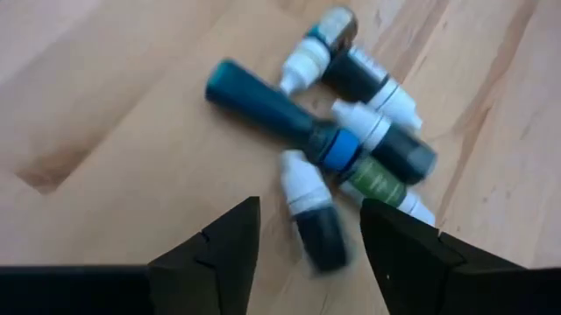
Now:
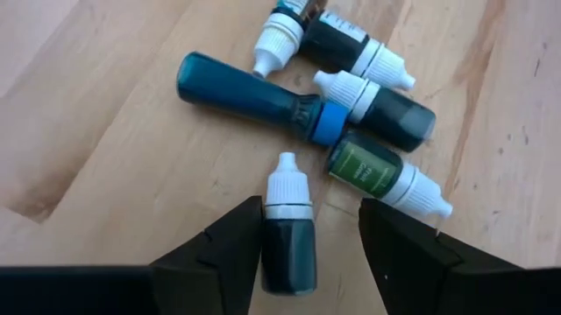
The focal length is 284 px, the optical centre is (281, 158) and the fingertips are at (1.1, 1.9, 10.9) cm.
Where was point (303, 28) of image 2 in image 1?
[331, 57]
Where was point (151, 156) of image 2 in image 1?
[166, 148]
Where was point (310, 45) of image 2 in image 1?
[334, 73]
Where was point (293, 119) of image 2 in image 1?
[310, 140]
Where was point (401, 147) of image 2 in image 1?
[405, 180]
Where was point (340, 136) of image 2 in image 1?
[349, 162]
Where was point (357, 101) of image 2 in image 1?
[370, 133]
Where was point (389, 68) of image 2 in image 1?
[402, 109]
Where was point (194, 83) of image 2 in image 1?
[223, 88]
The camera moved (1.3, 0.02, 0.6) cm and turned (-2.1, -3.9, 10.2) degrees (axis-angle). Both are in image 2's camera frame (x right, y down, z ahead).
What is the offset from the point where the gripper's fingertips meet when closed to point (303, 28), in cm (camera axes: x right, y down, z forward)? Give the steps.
In image 1: (331, 57)
Lens distortion: small
With the camera's turn undone = (331, 57) rotated by (2.1, 3.9, -10.2) degrees = (332, 35)
Shift in x = 332 - 303 = 29 px
Pixels from centre = 332 - 281 = 51 px
Depth = (focal length × move right - pixels from centre × move ahead) / shift = (284 × 1.3 - 51 × 0.6) / 29 = (369.2 - 30.6) / 29 = 338.6 / 29 = 11.7 cm
Right of the camera = (x - centre x) × depth / focal length = (303 - 281) × 11.7 / 284 = 0.9 cm
Down from the camera = (y - centre y) × depth / focal length = (28 - 158) × 11.7 / 284 = -5.4 cm
From the fingertips = (right, down, depth) - fingertips = (0.9, -5.4, 11.7) - (1.1, 1.9, 10.9) = (-0.2, -7.3, 0.8) cm
Between the fingers? no
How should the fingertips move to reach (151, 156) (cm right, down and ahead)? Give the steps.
In image 1: (166, 148)
Lens distortion: small
With the camera's turn undone = (166, 148) rotated by (2.1, 3.9, -10.2) degrees = (187, 156)
Shift in x = 187 - 151 = 36 px
Pixels from centre = 187 - 281 = -94 px
Depth = (focal length × move right - pixels from centre × move ahead) / shift = (284 × 1.3 - (-94) × 0.6) / 36 = (369.2 - (-56.4)) / 36 = 425.6 / 36 = 11.8 cm
Right of the camera = (x - centre x) × depth / focal length = (151 - 281) × 11.8 / 284 = -5.4 cm
Down from the camera = (y - centre y) × depth / focal length = (156 - 158) × 11.8 / 284 = -0.1 cm
From the fingertips = (right, down, depth) - fingertips = (-5.4, -0.1, 11.8) - (1.1, 1.9, 10.9) = (-6.5, -2.0, 0.9) cm
Between the fingers? no
